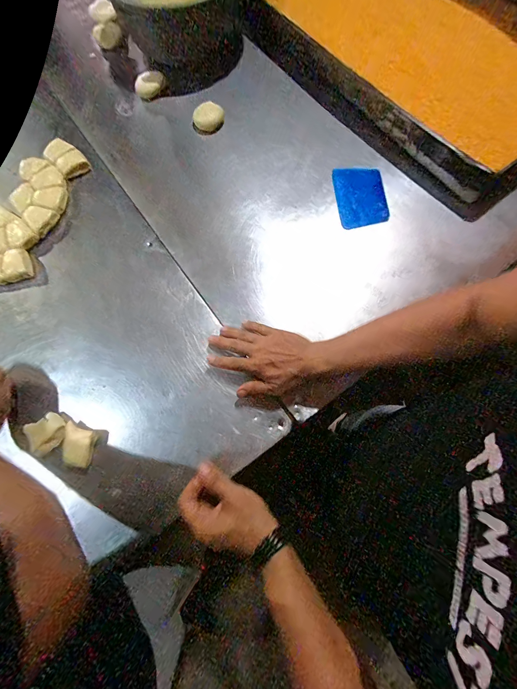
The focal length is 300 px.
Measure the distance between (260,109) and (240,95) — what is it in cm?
5.6

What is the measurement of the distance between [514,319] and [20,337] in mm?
702

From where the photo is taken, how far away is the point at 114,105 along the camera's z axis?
673 mm

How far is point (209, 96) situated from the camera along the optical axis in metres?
0.643

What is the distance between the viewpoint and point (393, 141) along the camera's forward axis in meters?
0.585

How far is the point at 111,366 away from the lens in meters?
0.502

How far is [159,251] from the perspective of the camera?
0.561 m

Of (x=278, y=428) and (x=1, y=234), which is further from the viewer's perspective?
(x=1, y=234)

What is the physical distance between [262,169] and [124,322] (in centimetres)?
39.3

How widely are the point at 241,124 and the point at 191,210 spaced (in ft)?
0.748

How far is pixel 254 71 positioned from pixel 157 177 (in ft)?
1.038

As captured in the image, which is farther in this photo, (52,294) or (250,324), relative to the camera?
(52,294)

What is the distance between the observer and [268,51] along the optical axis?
64.1cm

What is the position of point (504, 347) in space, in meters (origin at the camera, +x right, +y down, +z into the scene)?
(0.258, 0.003, 0.320)

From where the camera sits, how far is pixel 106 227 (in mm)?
582

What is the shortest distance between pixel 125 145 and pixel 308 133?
0.383m

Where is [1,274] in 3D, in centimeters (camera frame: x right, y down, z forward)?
(-46.0, -12.6, 54.3)

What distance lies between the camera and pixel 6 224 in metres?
0.567

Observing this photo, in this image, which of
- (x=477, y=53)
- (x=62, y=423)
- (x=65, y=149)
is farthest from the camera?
(x=65, y=149)

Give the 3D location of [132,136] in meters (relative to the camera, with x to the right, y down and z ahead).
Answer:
(-0.268, -0.445, 0.649)

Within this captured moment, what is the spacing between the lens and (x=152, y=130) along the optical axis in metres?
0.650

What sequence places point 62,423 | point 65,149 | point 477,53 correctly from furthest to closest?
point 65,149
point 477,53
point 62,423

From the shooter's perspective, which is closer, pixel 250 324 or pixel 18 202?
pixel 250 324
